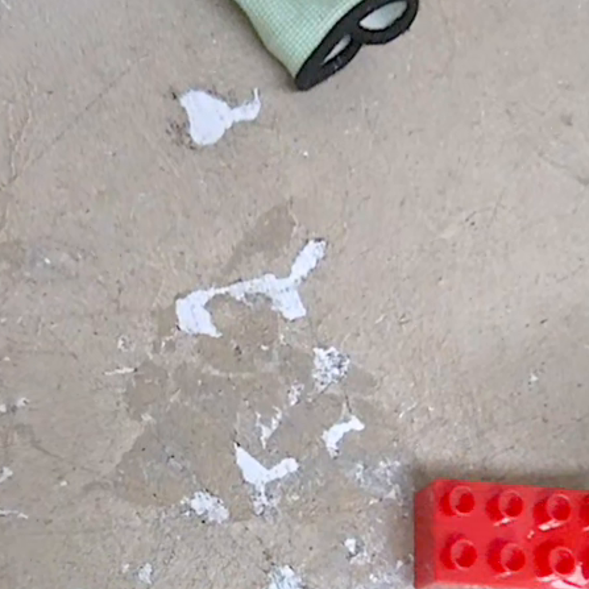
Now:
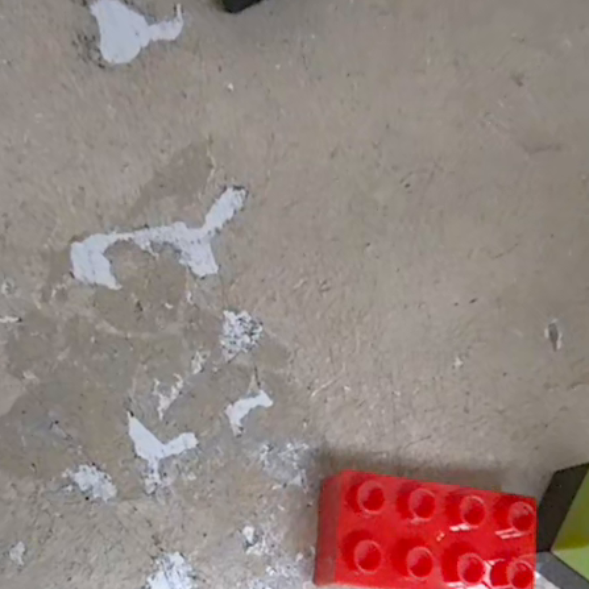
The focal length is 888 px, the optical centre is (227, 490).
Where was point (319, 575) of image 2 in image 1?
[419, 579]
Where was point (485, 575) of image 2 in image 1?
[577, 567]
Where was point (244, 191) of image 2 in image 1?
[324, 242]
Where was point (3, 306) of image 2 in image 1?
[120, 359]
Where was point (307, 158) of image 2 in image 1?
[379, 209]
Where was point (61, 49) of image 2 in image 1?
[157, 138]
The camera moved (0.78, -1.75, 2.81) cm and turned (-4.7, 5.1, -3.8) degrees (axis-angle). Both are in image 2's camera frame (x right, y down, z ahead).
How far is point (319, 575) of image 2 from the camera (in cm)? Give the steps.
Same point in image 1: (419, 579)
Lens distortion: small, but non-square pixels can throw off triangulation
Estimated depth ≈ 26.4 cm
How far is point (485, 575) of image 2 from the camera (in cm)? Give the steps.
Same point in image 1: (577, 567)
Lens distortion: small, but non-square pixels can throw off triangulation
Estimated depth ≈ 25.9 cm
